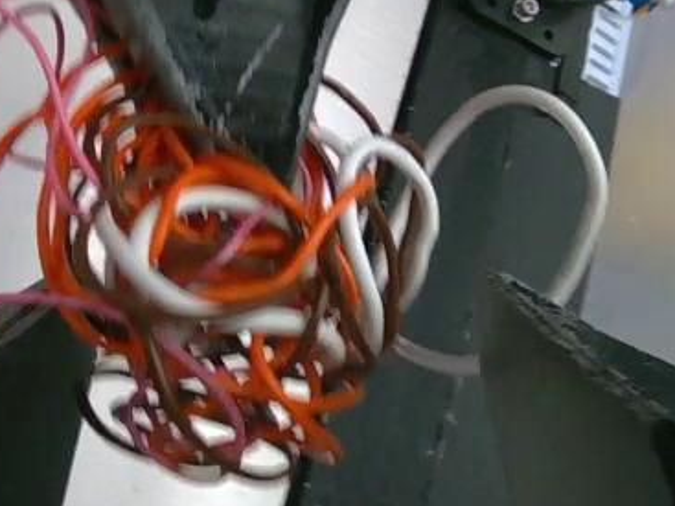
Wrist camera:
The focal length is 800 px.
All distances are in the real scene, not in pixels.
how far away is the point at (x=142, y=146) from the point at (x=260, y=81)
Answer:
~0.021 m
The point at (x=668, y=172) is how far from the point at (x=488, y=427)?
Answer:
~0.196 m
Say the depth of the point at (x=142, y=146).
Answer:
~0.118 m
